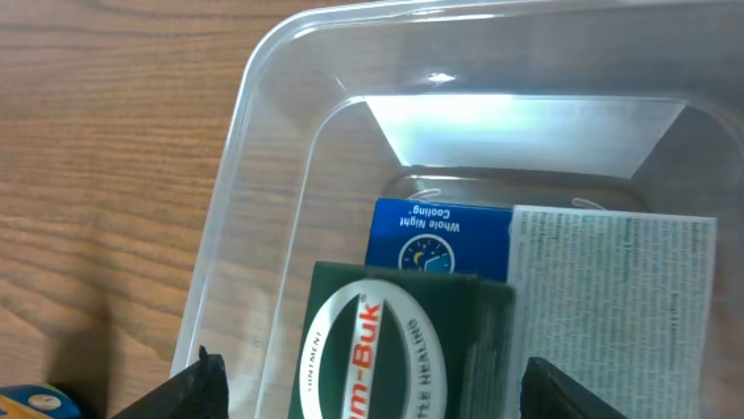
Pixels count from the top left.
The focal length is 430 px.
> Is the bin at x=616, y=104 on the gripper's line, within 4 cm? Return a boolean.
false
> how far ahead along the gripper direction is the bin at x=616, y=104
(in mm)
56 mm
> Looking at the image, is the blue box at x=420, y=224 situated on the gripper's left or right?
right
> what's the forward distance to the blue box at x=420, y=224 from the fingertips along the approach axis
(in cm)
7 cm
